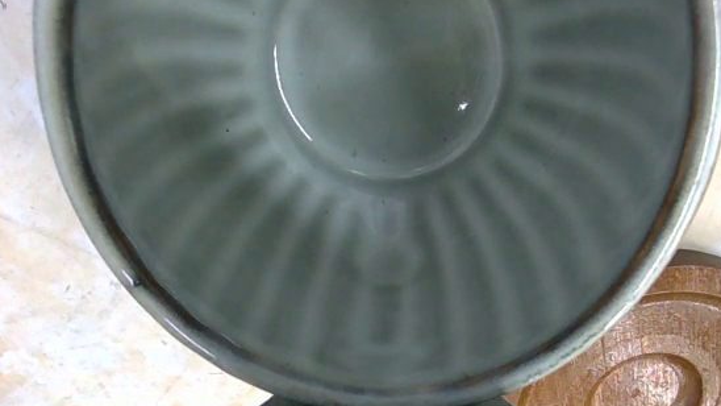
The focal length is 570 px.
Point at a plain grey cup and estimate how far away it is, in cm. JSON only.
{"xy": [384, 143], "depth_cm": 12.4}
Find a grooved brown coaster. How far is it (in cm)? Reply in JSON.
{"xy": [687, 384], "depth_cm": 19.3}
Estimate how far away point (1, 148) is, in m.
0.153
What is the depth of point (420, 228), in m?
0.112
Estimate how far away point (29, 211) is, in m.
0.162
